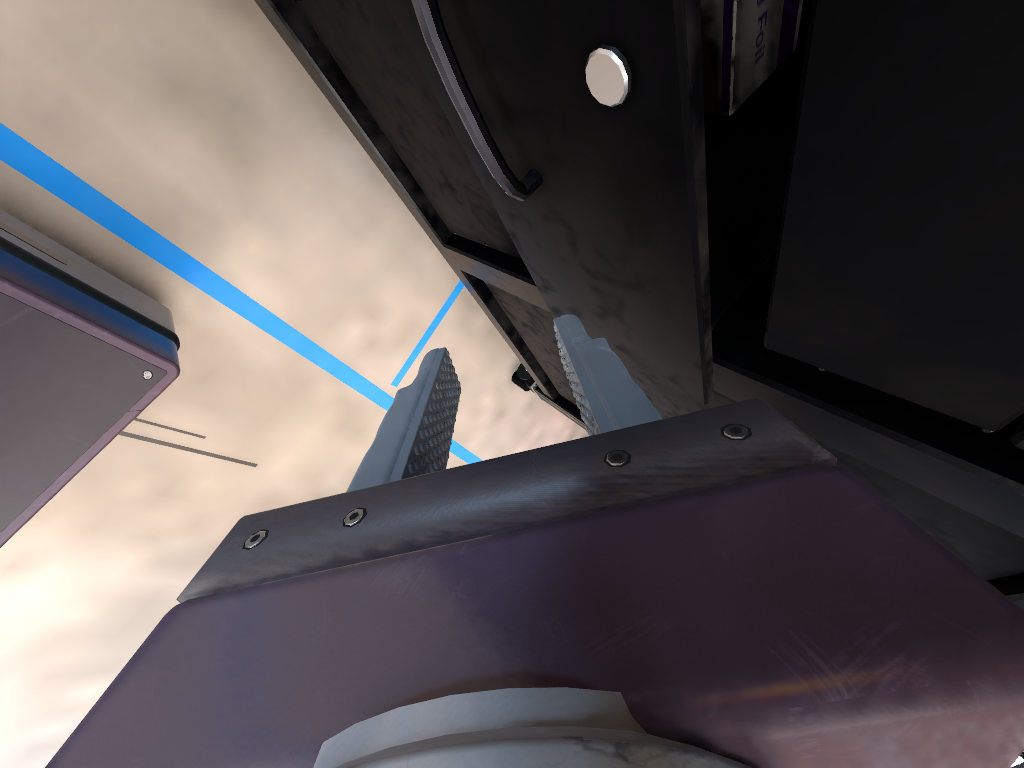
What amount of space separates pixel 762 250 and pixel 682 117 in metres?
0.253

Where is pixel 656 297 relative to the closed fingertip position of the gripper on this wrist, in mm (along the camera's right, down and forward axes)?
(94, -40, 53)

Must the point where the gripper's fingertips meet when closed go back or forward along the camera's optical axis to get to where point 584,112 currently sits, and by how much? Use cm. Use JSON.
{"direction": "back", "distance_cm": 1.9}

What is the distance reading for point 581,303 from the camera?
323 millimetres

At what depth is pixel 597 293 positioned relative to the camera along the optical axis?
0.947 feet

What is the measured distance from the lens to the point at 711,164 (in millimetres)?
417

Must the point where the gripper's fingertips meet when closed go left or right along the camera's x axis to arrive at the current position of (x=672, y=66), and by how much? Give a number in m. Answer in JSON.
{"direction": "right", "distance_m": 0.057}

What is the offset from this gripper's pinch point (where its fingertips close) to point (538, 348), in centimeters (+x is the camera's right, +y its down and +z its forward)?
(6.2, -6.4, 65.8)

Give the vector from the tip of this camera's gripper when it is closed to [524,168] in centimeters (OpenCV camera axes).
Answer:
(1.1, -11.6, 4.4)

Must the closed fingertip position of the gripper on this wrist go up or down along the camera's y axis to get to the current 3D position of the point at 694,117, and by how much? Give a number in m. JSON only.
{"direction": "up", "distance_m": 0.083}

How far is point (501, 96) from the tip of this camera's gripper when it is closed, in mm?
133

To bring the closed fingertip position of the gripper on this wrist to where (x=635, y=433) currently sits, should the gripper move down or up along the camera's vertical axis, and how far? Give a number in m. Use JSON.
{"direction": "down", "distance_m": 0.024}

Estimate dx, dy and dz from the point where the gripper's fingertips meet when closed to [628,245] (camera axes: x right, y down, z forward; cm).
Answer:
(7.0, -6.5, 3.2)

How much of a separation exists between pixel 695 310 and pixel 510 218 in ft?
0.505

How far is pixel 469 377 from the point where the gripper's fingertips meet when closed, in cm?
92.6

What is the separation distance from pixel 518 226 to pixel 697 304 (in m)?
0.147

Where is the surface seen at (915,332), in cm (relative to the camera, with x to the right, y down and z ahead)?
(22.7, -2.9, 21.4)

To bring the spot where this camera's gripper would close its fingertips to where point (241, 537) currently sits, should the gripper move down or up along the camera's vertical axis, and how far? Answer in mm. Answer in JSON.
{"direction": "down", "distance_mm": 45}

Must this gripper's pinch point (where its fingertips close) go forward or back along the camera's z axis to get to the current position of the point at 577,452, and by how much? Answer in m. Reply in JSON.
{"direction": "back", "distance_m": 0.113}

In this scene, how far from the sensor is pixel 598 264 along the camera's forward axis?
0.256 m
